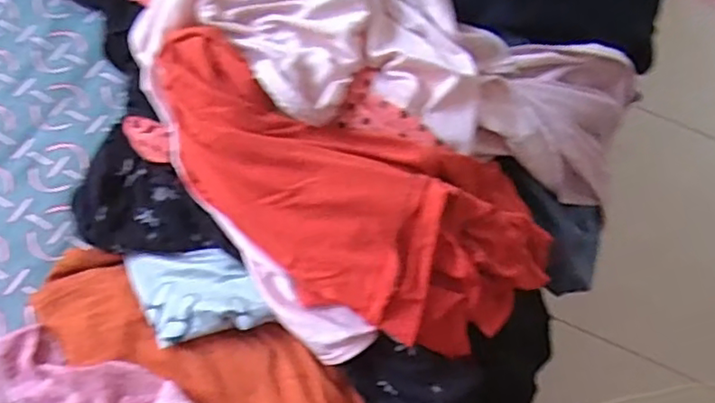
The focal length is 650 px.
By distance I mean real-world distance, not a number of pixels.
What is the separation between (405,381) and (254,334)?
144 mm

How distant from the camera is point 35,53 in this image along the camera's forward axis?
742 millimetres

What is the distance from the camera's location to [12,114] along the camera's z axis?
0.701 m

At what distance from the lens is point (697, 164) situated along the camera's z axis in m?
1.843

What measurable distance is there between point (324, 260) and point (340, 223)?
34mm

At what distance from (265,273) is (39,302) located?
218mm

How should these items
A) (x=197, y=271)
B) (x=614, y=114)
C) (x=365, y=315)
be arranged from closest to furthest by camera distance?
(x=365, y=315)
(x=197, y=271)
(x=614, y=114)

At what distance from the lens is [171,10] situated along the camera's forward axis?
0.615 m

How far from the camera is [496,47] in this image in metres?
0.663

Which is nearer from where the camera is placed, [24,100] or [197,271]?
[197,271]

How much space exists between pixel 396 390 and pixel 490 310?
0.111m

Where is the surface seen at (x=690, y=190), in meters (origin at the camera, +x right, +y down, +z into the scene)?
(0.959, -0.033, 1.874)

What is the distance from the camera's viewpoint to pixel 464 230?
577 mm

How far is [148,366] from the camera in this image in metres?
0.585

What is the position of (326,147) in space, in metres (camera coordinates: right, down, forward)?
(-0.027, -0.047, 0.564)

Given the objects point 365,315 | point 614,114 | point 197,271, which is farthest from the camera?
point 614,114

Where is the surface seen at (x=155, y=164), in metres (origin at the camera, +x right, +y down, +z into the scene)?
(-0.198, -0.036, 0.638)

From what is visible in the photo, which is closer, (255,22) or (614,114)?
(255,22)

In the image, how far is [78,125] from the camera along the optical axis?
0.710 meters

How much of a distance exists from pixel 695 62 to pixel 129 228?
167.0 cm

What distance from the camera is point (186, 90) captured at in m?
0.570

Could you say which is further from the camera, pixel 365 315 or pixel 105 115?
pixel 105 115

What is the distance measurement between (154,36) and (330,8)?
6.74 inches
